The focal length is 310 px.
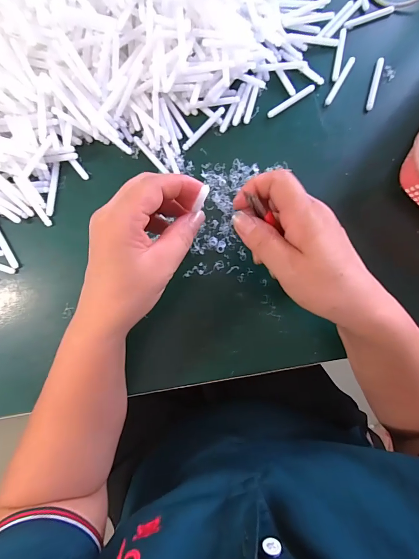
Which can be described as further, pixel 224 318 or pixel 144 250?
pixel 224 318

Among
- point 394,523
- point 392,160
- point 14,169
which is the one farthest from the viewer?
point 392,160

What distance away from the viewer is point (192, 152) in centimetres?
34.0

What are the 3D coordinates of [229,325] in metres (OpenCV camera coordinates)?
(0.021, 0.048, 0.330)

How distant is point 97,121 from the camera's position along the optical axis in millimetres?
318

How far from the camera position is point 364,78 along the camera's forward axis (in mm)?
345

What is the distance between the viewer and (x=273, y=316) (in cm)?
33.1

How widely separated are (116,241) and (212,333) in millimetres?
157

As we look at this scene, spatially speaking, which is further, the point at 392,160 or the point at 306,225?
the point at 392,160

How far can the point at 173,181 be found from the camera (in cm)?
22.5

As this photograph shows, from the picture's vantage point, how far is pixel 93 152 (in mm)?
338

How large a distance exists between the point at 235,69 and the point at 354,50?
13.9cm

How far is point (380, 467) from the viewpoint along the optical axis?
23.8cm

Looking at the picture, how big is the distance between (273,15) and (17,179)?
31.9 centimetres

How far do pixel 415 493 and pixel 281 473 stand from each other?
0.089 meters

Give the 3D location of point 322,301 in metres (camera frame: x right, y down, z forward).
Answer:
(0.081, 0.016, 0.224)

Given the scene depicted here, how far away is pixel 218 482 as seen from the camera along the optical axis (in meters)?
0.252

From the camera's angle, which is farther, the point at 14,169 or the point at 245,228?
the point at 14,169

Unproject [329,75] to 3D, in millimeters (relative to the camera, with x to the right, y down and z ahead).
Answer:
(132, -223, 344)

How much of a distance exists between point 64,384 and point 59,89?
10.93 inches

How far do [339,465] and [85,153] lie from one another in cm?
37.7

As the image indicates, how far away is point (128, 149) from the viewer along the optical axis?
1.105ft

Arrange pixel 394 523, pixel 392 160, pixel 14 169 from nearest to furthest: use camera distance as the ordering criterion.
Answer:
1. pixel 394 523
2. pixel 14 169
3. pixel 392 160
